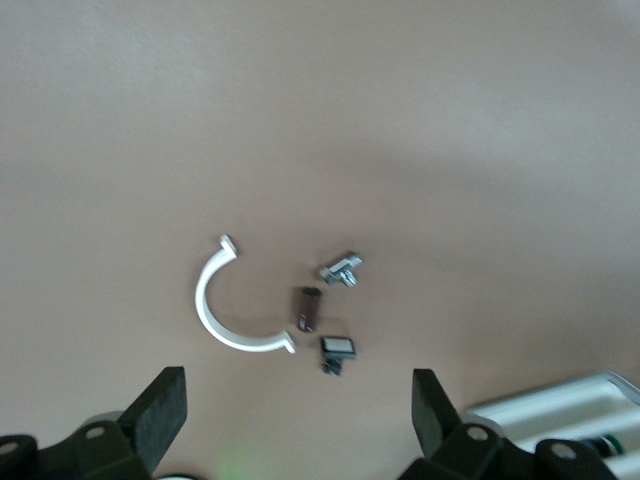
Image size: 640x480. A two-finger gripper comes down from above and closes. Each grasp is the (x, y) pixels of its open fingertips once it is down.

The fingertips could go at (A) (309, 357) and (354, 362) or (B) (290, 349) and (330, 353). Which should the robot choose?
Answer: A

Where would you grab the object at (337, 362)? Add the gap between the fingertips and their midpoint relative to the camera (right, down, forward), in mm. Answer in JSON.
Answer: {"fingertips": [[310, 351], [360, 352]], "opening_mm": 81, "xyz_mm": [20, 168, 604]}

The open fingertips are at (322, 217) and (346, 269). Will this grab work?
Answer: No

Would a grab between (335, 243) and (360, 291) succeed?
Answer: Yes

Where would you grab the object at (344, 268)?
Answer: [[334, 254], [352, 287]]

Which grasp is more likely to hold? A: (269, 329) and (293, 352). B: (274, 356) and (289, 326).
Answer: A

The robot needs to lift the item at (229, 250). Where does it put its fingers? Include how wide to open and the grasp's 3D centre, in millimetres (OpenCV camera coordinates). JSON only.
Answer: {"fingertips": [[192, 262], [218, 288]], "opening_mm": 51, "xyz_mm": [-162, 43, 534]}

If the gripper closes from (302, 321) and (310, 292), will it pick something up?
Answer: No

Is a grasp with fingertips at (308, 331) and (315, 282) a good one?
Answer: Yes

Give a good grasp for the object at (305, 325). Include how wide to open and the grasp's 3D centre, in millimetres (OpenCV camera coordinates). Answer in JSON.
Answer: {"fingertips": [[292, 305], [323, 309]], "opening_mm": 47, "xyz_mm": [-22, 93, 572]}

